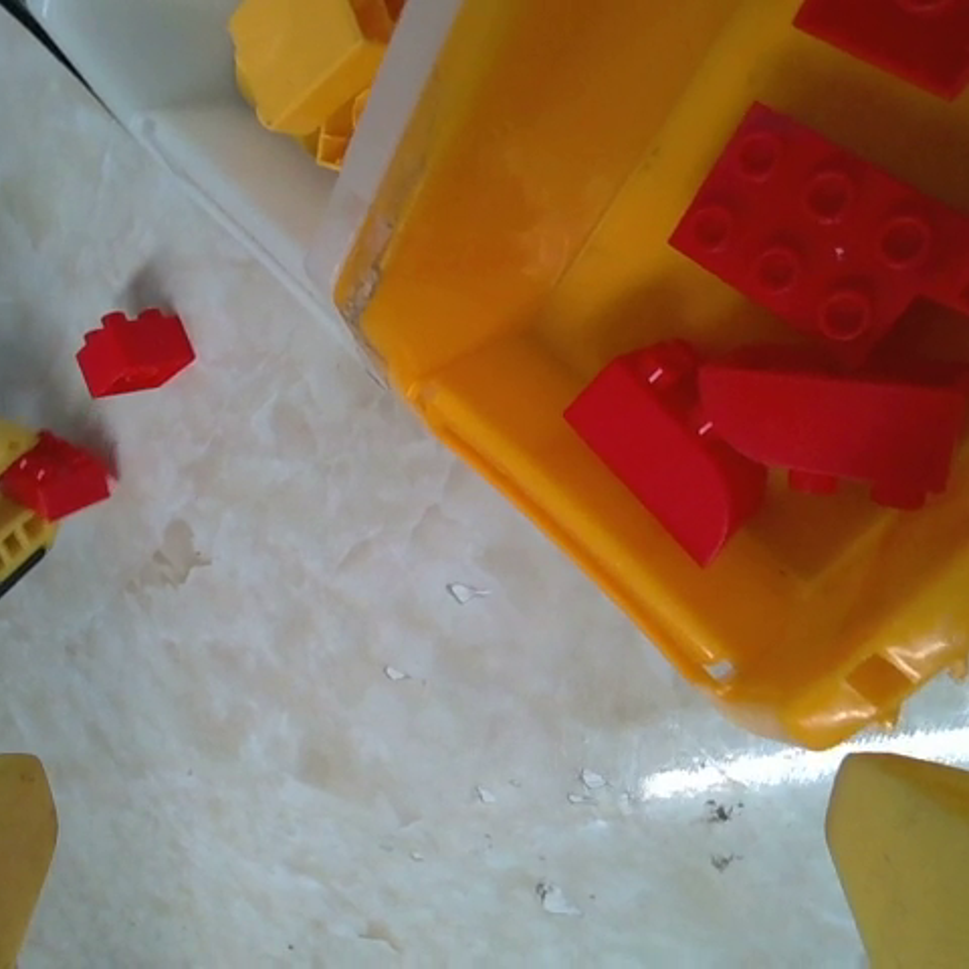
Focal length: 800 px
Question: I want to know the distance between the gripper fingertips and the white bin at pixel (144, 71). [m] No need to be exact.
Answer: The white bin at pixel (144, 71) is 0.22 m away.

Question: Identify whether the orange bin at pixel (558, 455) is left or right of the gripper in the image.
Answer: For the orange bin at pixel (558, 455), it's right.

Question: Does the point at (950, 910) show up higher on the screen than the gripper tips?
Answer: No.

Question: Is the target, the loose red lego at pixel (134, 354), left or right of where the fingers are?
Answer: Looks like left.

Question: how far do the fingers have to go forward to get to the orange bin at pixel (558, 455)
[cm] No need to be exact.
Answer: About 11 cm along the axis.

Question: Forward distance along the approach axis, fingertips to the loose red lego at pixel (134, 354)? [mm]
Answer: Approx. 229 mm.

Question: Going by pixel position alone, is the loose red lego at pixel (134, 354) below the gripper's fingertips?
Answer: No.

